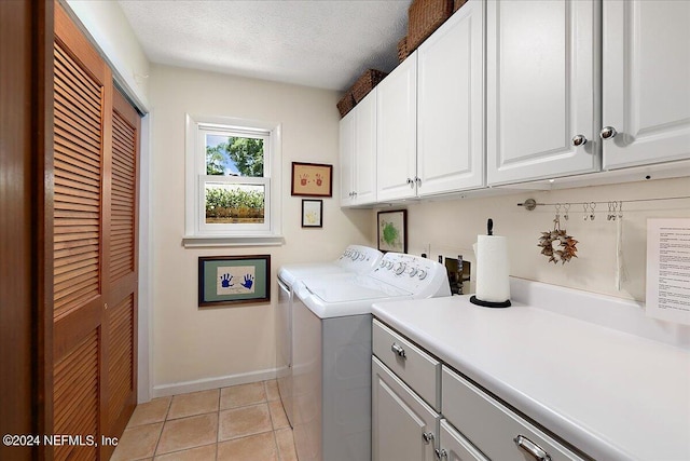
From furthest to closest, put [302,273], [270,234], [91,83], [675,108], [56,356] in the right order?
[270,234] → [302,273] → [91,83] → [56,356] → [675,108]

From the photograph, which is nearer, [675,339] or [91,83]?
[675,339]

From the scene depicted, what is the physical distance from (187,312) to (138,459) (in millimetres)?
924

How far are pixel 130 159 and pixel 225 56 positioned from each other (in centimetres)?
96

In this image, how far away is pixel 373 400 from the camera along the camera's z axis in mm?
1368

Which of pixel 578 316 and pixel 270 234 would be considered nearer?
pixel 578 316

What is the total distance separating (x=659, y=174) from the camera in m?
0.86

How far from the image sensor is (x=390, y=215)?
8.14 feet

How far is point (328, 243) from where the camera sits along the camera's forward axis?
2.72 m

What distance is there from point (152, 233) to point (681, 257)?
2.75 m

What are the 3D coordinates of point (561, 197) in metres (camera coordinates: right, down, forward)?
(0.87, -0.13, 1.22)

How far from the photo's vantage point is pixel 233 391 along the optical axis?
239cm

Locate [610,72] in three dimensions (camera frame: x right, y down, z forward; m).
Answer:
(0.68, -0.40, 0.77)

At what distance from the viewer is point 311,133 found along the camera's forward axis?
8.74 ft

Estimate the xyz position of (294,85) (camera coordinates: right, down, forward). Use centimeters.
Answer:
(-43, -124, 261)

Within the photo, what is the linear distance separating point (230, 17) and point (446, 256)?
1872mm

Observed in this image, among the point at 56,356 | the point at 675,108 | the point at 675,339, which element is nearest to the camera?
the point at 675,108

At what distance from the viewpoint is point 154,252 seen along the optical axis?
2.27 meters

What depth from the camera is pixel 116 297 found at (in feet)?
5.77

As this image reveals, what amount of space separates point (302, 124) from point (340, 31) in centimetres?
90

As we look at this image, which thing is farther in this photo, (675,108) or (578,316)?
(578,316)

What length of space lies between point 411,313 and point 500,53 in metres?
1.01

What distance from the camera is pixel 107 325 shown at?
159cm
